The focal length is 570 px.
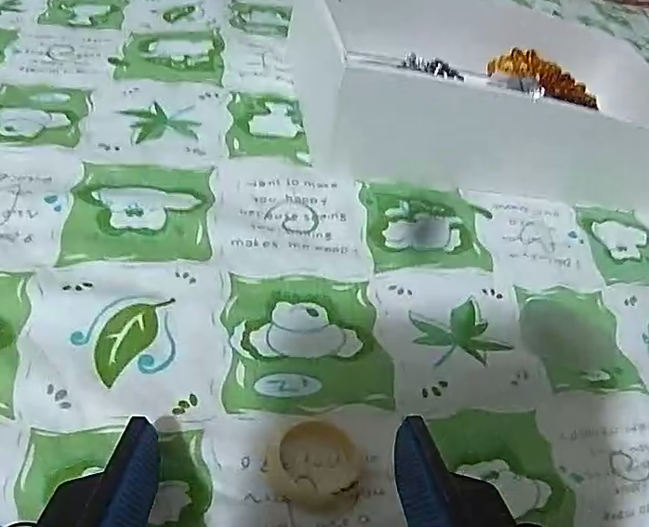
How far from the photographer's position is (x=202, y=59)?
0.228 metres

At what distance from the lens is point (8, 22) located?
226 mm

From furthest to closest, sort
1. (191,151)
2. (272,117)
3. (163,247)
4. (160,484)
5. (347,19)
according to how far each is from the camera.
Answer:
(347,19) > (272,117) > (191,151) > (163,247) > (160,484)

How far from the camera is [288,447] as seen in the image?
0.422ft

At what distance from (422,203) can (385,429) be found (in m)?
0.089

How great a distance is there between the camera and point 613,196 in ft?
0.742

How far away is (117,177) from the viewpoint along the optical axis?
0.567ft

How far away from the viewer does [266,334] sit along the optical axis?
149 millimetres

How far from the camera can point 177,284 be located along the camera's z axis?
15.1 centimetres

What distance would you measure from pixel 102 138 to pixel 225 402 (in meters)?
0.106

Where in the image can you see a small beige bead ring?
[312, 465]

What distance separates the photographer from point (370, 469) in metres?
0.129

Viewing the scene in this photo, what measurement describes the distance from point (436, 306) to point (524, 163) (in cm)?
7.6

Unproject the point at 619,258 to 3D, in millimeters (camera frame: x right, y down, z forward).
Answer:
(119, -3, 209)

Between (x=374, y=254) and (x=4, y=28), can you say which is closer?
(x=374, y=254)

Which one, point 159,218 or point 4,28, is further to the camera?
point 4,28

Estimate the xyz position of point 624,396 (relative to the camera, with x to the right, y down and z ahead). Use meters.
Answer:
(0.097, 0.041, 0.162)

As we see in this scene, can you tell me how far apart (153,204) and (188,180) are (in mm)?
16
